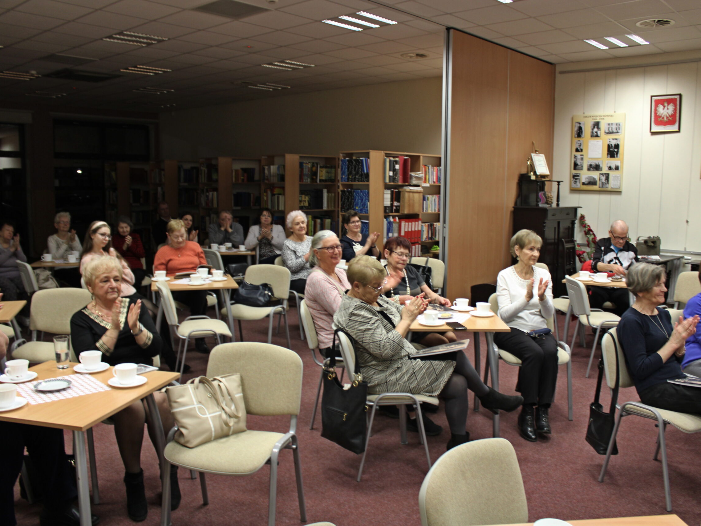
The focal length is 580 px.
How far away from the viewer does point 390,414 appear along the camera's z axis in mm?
4353

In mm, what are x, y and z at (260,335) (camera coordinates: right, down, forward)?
(-1026, 825, 6622)

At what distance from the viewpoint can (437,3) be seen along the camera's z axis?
591 cm

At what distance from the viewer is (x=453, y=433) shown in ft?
11.6

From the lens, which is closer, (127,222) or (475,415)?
(475,415)

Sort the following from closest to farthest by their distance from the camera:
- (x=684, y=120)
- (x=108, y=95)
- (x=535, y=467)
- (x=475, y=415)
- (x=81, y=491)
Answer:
(x=81, y=491) < (x=535, y=467) < (x=475, y=415) < (x=684, y=120) < (x=108, y=95)

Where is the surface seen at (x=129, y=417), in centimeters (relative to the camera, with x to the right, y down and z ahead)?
(-112, 78, 294)

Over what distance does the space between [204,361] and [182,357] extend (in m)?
0.41

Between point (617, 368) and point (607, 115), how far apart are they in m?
6.31

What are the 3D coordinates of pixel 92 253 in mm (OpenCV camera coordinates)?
(-2287, -87, 5168)

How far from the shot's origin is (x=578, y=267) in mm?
8839

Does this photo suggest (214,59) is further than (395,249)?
Yes

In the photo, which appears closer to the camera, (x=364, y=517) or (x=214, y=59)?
(x=364, y=517)

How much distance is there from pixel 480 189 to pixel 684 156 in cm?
285

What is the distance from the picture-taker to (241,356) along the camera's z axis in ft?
9.50

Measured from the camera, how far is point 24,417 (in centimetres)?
228

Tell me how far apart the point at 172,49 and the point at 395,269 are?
496cm

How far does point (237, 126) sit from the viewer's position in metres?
13.2

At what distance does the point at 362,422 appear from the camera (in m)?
3.15

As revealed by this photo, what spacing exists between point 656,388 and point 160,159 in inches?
560

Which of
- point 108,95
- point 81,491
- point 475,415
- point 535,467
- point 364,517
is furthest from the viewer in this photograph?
point 108,95

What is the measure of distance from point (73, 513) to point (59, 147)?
42.1 feet

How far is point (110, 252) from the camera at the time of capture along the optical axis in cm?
537
